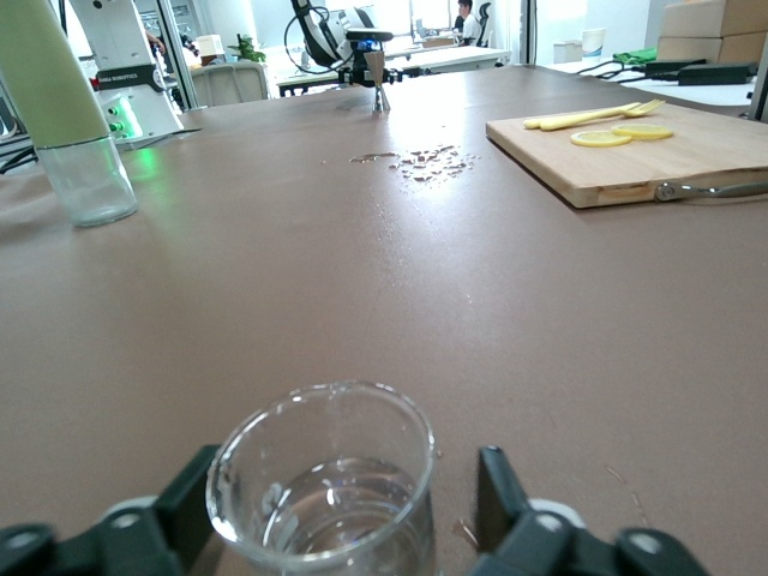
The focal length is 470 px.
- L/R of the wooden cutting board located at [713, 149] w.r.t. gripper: right
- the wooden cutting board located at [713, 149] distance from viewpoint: 40.0 cm
